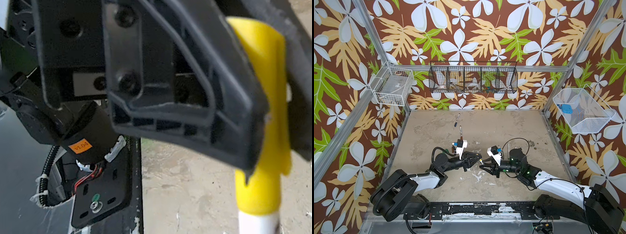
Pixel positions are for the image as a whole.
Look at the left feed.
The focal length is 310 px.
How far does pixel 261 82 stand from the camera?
6.5 centimetres

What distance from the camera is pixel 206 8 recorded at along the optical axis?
7.3 cm

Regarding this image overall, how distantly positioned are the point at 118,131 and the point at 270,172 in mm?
66

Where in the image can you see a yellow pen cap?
(264, 82)

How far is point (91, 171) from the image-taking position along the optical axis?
0.453 meters

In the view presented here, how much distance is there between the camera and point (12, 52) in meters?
0.345

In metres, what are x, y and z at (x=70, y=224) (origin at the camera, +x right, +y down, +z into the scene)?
(-0.091, 0.116, 0.423)

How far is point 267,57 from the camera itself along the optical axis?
6.5 centimetres

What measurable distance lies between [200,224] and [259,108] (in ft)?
0.935

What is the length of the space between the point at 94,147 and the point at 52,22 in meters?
0.319

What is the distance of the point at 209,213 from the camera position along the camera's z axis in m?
0.323

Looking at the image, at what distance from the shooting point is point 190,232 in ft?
1.057

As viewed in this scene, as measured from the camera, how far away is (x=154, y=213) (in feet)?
1.197

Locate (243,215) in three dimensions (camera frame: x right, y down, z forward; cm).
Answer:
(2.5, 2.6, 8.8)

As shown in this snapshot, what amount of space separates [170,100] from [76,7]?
4.5 centimetres
